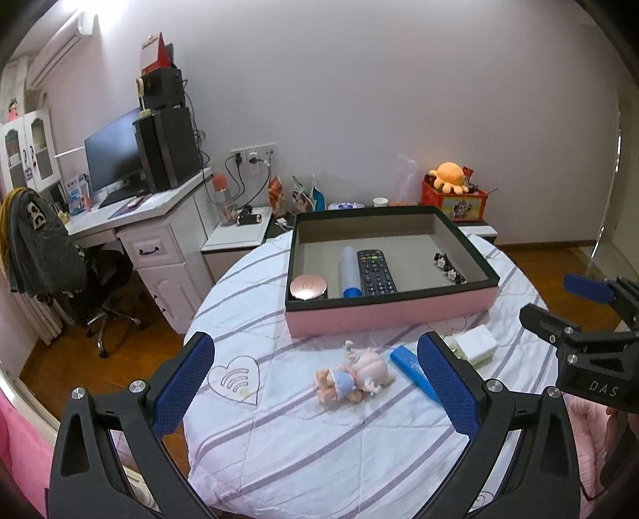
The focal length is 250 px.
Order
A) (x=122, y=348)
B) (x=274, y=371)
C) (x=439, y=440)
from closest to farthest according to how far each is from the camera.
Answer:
(x=439, y=440), (x=274, y=371), (x=122, y=348)

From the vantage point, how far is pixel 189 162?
1008mm

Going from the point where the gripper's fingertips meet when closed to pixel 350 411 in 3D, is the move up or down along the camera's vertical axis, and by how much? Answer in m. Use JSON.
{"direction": "down", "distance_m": 0.114}

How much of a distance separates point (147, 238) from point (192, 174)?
1.314 ft

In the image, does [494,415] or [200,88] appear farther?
[200,88]

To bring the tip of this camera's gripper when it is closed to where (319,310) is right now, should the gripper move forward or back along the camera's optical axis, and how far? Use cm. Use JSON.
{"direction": "forward", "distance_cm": 14.3}

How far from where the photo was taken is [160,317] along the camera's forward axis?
4.294 feet

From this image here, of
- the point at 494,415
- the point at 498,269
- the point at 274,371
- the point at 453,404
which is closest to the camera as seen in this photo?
the point at 494,415

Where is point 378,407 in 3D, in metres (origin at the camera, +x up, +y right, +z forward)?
(-0.147, 0.066, 0.211)

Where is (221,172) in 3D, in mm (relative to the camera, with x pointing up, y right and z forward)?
(492, -501, 1213)

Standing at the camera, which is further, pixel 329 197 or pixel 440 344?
pixel 329 197

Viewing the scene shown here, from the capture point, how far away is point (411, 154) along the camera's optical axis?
115.0 centimetres

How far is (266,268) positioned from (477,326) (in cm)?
34.4

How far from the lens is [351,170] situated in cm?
121.9

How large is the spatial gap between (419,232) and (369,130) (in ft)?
2.889

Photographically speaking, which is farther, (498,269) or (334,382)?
(498,269)

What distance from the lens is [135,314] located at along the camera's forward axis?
1.336 meters

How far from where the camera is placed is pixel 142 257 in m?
0.879

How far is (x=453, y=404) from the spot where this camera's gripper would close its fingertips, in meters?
0.082

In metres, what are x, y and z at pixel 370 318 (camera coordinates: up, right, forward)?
(-0.066, 0.068, 0.282)

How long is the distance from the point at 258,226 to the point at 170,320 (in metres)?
0.694

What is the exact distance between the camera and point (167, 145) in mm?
820

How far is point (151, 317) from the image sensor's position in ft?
4.306

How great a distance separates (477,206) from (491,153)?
0.428 metres

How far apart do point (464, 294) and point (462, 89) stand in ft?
4.359

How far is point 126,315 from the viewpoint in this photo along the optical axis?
119.7 centimetres

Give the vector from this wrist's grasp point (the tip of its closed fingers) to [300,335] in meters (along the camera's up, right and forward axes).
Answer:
(-0.056, -0.016, 0.167)
